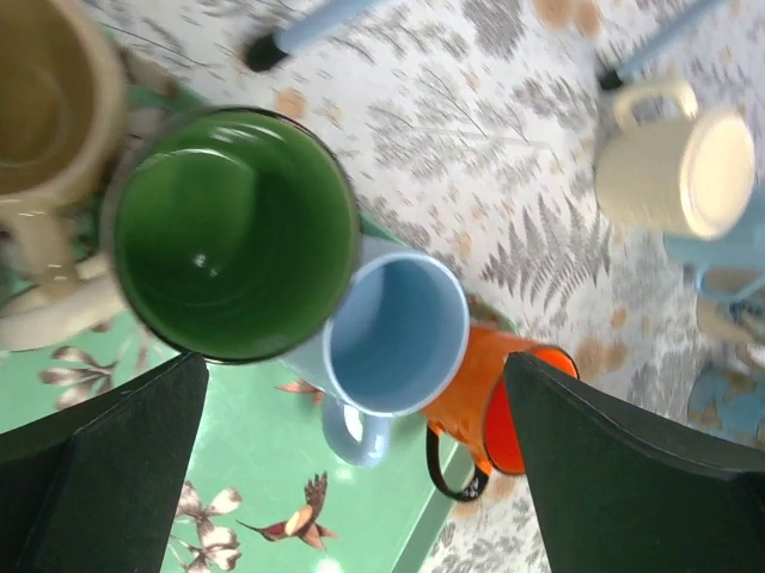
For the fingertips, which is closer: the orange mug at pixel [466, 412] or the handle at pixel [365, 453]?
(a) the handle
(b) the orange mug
a

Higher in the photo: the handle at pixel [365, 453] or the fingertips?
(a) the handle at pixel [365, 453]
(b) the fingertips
b

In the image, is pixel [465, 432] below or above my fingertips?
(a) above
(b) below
b

